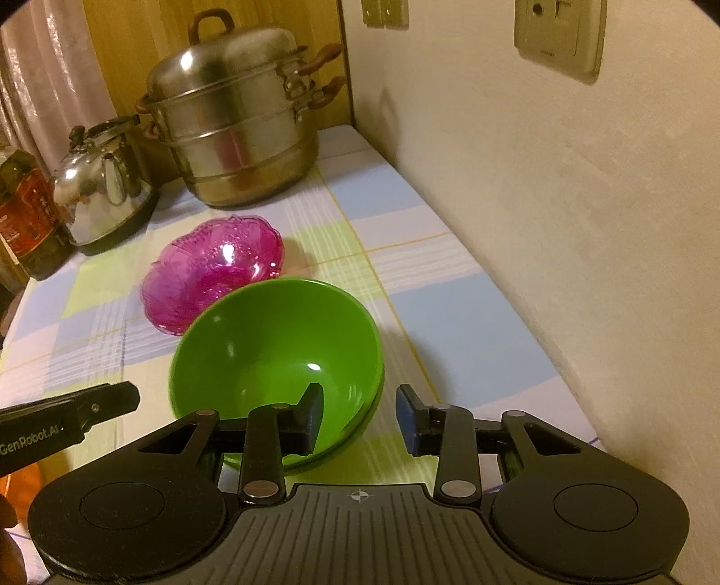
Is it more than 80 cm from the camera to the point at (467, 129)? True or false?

false

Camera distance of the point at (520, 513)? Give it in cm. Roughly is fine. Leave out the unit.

5

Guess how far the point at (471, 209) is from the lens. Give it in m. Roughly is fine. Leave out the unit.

0.38

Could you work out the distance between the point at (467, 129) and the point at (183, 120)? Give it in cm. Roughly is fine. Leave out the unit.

39

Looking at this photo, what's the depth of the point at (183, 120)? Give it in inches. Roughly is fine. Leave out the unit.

15

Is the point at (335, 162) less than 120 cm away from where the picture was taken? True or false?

true

